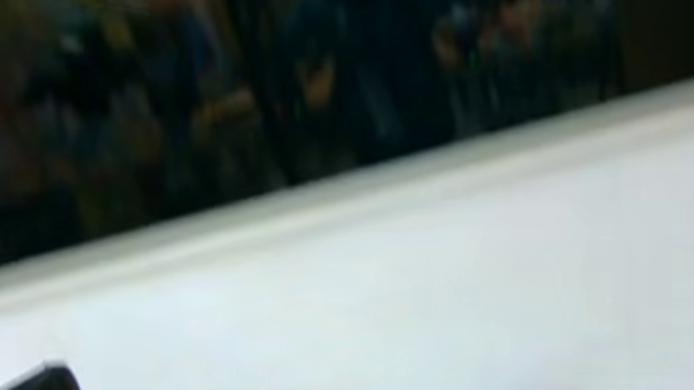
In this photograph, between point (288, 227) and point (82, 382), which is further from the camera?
point (82, 382)

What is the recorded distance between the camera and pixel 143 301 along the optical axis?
634mm

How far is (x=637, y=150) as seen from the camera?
0.572m

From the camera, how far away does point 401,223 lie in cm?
60.2

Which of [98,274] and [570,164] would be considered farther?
[98,274]

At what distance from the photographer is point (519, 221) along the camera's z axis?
0.599 meters

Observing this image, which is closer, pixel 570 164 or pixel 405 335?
pixel 570 164

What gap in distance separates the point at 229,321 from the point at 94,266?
0.438ft

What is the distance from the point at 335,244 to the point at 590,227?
0.237 m

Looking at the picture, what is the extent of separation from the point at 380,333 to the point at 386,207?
0.421ft

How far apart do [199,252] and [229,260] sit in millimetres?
29

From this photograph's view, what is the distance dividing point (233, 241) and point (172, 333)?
0.111 metres

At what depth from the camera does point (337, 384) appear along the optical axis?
659mm

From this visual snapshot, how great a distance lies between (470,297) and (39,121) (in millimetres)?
450

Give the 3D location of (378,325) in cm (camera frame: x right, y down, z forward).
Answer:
(3.2, 12.4, 63.6)

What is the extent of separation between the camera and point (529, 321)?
635 mm

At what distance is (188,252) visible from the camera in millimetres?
622

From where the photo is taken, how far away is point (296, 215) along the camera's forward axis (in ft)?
1.999

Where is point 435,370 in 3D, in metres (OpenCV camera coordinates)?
(0.089, 0.173, 0.654)

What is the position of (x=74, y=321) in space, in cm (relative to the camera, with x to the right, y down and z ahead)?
(-25.2, 11.7, 64.4)

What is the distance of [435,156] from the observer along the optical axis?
0.610 m
